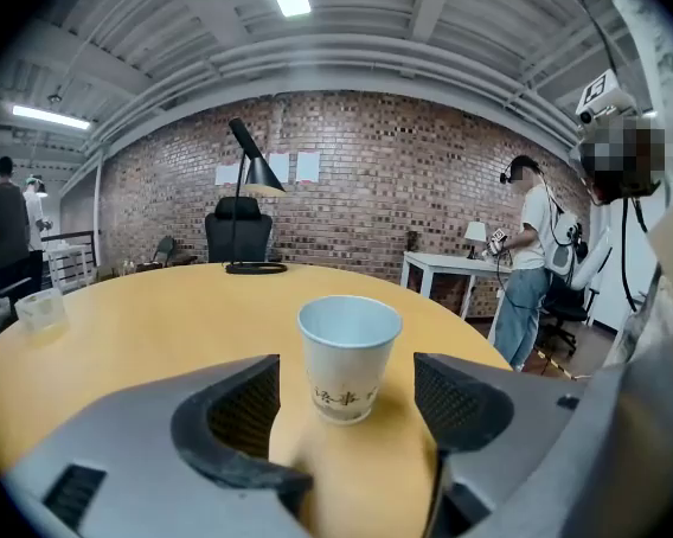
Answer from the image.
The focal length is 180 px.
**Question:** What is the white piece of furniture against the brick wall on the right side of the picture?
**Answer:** It is a white table.

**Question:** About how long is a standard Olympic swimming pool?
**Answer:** An Olympic swimming pool is 50 metres long.

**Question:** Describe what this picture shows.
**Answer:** A gripper is positioned around a paper cup on a yellow table, in a room with a brick wall, a black desk lamp and a few people in the background.

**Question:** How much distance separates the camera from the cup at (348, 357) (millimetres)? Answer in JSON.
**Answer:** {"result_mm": 92}

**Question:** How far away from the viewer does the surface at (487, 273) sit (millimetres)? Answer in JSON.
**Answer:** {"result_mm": 1013}

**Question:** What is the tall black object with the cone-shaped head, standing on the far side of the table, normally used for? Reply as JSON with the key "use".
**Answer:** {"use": "lighting up a desk or table"}

